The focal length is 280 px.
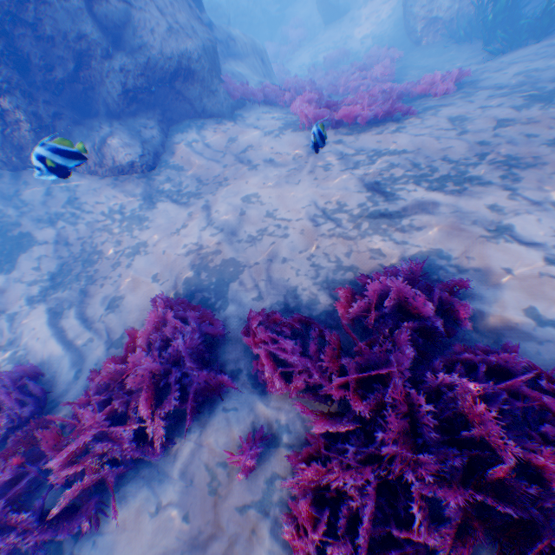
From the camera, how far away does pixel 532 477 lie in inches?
80.8

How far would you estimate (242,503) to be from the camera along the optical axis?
8.43 feet

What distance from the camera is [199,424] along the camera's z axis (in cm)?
313

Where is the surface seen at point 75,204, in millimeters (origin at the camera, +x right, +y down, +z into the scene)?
(-5015, -1823, 6902)

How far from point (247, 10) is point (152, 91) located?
16639mm

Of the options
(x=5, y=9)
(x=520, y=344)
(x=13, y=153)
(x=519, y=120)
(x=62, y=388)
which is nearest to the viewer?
(x=520, y=344)

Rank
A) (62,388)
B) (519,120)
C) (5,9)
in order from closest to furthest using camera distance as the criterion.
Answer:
(62,388) < (519,120) < (5,9)

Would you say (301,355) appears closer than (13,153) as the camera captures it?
Yes

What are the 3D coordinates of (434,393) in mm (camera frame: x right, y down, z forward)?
(1298, 960, 2301)

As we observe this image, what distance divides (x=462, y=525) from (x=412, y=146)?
18.3 ft

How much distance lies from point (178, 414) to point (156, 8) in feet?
30.8

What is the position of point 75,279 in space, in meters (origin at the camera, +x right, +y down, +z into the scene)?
(-4.08, 0.04, 5.59)

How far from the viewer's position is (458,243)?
3.65m

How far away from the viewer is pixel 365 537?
73.2 inches

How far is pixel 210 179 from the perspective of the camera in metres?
6.66

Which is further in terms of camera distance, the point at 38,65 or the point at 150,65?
the point at 150,65

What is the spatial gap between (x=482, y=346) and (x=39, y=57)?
963 cm

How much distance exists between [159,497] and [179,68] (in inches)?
361

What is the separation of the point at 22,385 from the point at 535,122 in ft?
29.8

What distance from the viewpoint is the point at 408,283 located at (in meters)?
3.11

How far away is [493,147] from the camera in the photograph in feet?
15.3

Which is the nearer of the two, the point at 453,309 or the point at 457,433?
the point at 457,433

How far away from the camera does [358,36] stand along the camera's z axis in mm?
15453
